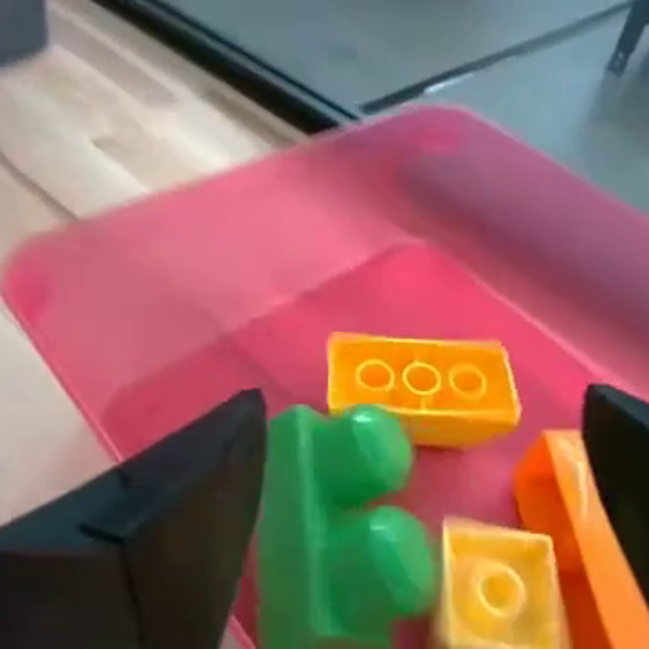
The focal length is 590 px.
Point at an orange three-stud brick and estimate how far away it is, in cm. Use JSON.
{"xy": [420, 386], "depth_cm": 20.3}
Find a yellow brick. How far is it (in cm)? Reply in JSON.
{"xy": [494, 590], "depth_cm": 15.5}
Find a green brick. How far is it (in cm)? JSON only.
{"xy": [345, 529], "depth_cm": 14.9}
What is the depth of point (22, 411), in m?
0.20
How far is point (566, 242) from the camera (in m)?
0.24
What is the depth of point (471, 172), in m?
0.26
